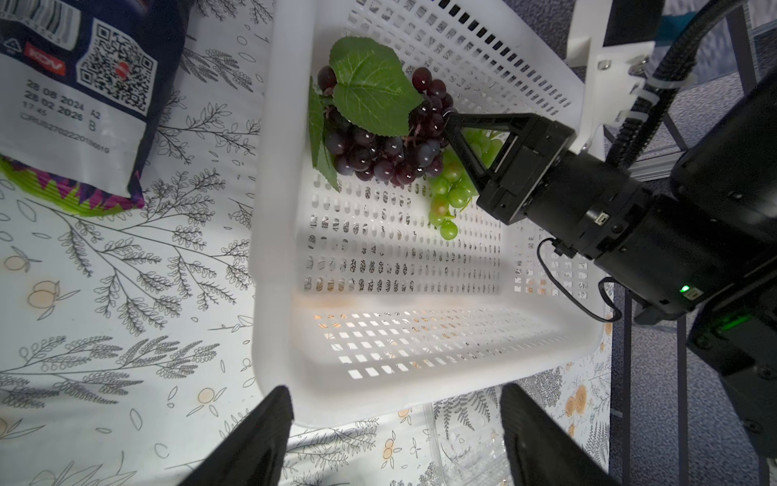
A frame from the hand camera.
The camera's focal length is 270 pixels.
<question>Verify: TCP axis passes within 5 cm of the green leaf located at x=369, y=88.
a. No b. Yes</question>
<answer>a</answer>
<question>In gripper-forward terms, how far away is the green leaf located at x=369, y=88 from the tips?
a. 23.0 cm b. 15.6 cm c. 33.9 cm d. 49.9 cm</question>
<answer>b</answer>
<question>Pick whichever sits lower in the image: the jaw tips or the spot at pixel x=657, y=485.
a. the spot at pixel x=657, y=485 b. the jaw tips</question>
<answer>a</answer>
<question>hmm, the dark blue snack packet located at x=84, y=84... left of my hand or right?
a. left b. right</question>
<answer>a</answer>
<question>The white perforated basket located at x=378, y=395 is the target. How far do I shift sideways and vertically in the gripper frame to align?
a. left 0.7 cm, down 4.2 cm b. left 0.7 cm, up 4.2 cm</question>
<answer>a</answer>
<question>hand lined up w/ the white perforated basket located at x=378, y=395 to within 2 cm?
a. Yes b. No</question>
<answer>b</answer>
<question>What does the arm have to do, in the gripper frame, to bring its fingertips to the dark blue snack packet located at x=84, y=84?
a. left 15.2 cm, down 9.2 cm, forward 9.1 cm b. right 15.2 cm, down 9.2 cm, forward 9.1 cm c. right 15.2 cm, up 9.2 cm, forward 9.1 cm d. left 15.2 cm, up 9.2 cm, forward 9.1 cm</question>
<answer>d</answer>
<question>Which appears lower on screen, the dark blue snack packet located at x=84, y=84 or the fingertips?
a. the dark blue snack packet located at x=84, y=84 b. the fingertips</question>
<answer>b</answer>
